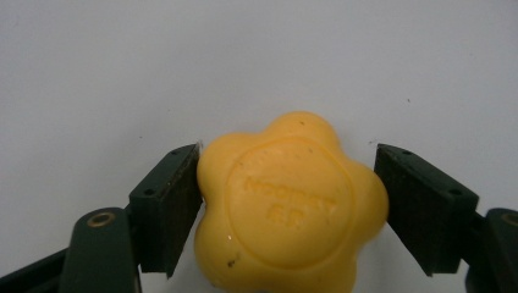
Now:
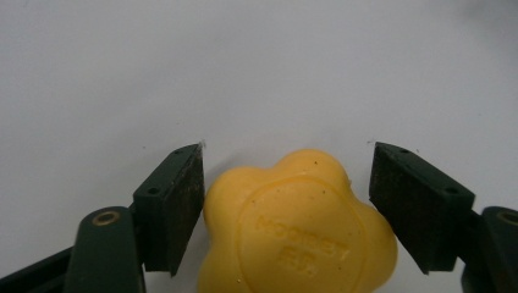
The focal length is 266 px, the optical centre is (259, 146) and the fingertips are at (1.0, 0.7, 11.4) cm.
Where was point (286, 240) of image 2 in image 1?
[274, 199]
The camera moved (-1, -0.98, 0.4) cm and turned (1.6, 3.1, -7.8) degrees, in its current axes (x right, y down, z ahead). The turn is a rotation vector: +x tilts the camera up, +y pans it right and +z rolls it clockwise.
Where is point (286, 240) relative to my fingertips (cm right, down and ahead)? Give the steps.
In image 1: (274, 199)
Lens distortion: small
With the camera's turn undone = (274, 199) rotated by (-1.6, -3.1, 7.8) degrees = (252, 207)
Disparity in x = 252 - 286 = -34 px
Pixels from centre = 252 - 259 = -7 px
Depth = (focal length · move right - pixels from centre · move ahead) / disparity = (266 · (-1) - (-7) · 0.4) / (-34) = (-266 - (-2.8)) / (-34) = -263.2 / (-34) = 7.7 cm
Right of the camera = (x - centre x) · depth / focal length = (286 - 259) · 7.7 / 266 = 0.8 cm
Down from the camera = (y - centre y) · depth / focal length = (240 - 146) · 7.7 / 266 = 2.7 cm
Offset = (right, down, depth) - fingertips = (0.8, 2.7, 7.7) - (1.0, 0.7, 11.4) = (-0.2, 2.0, -3.7) cm
Between the fingers? maybe
